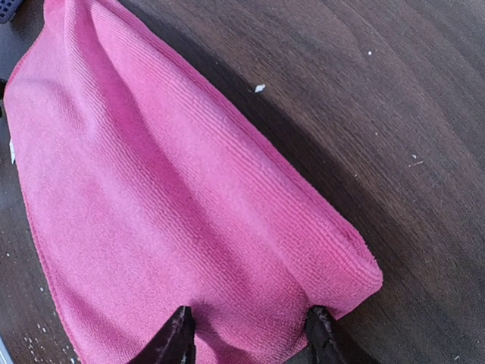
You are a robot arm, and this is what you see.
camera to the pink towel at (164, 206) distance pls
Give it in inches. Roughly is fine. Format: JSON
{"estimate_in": 4}

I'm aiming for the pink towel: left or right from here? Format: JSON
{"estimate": "left"}

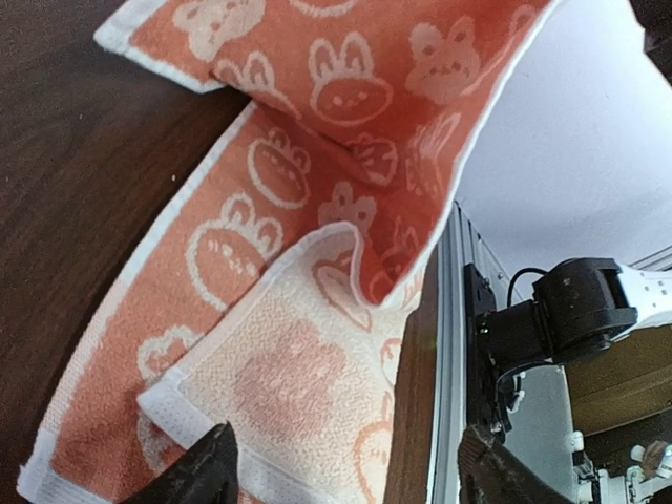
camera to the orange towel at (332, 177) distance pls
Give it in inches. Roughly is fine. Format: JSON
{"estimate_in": 9}

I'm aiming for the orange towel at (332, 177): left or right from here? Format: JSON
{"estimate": "left"}

